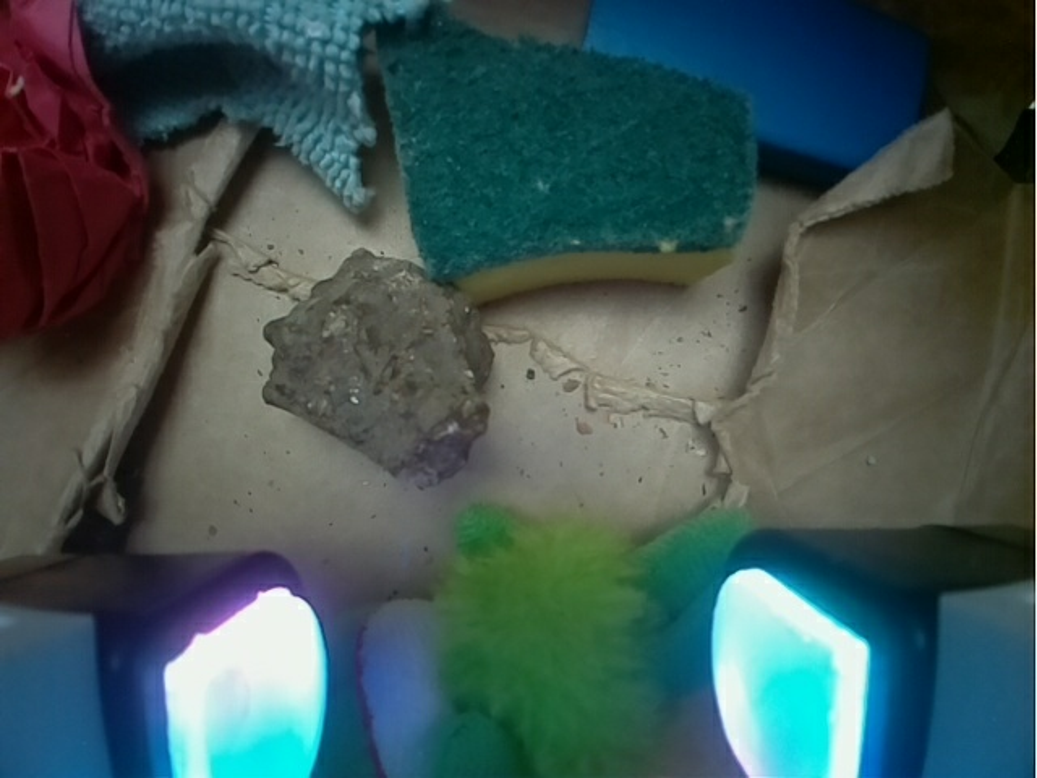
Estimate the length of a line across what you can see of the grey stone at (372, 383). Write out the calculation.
True span ≈ 2.8 cm
Opposite edges: (341, 438), (430, 282)
Span in pixels = √((430 − 341)² + (438 − 282)²) = 180 px
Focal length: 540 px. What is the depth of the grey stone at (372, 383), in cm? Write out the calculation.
Distance = focal length × true span / span in pixels = 540 × 2.8 / 180 = 8.4 cm
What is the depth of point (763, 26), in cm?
9.4
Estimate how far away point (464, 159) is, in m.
0.08
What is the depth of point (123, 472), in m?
0.10
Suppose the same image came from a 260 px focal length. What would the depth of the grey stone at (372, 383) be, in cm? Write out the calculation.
Distance = focal length × true span / span in pixels = 260 × 2.8 / 180 = 4.0 cm
